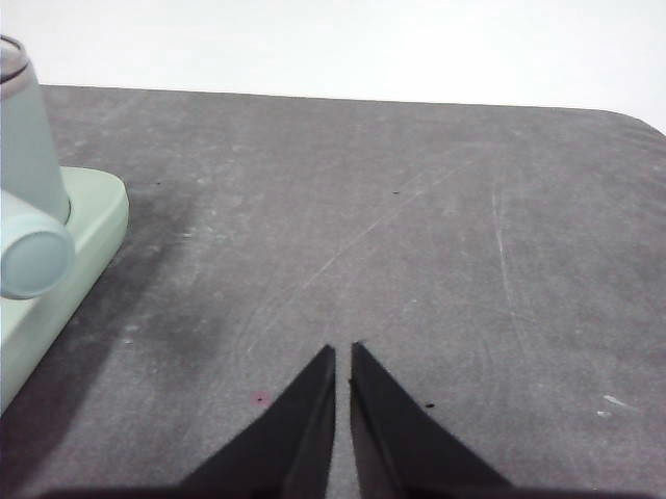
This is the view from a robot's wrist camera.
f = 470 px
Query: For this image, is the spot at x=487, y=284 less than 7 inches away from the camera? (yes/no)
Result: no
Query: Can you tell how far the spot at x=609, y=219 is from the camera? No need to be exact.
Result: 43 centimeters
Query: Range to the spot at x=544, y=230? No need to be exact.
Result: 41 centimeters
